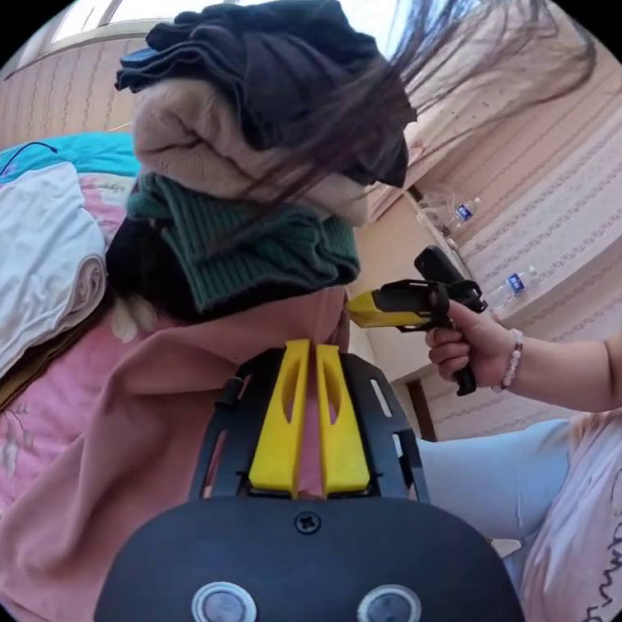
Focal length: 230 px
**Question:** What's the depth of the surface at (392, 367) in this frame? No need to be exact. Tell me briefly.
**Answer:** The surface at (392, 367) is at a depth of 117 centimeters.

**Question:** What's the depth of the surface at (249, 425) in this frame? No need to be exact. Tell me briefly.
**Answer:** The surface at (249, 425) is at a depth of 7 centimeters.

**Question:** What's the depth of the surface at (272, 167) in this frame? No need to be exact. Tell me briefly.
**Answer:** The surface at (272, 167) is at a depth of 17 centimeters.

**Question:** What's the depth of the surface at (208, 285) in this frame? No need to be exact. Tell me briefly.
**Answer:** The surface at (208, 285) is at a depth of 19 centimeters.

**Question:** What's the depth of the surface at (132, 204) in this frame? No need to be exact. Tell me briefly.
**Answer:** The surface at (132, 204) is at a depth of 18 centimeters.

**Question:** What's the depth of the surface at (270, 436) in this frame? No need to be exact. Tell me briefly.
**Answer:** The surface at (270, 436) is at a depth of 7 centimeters.

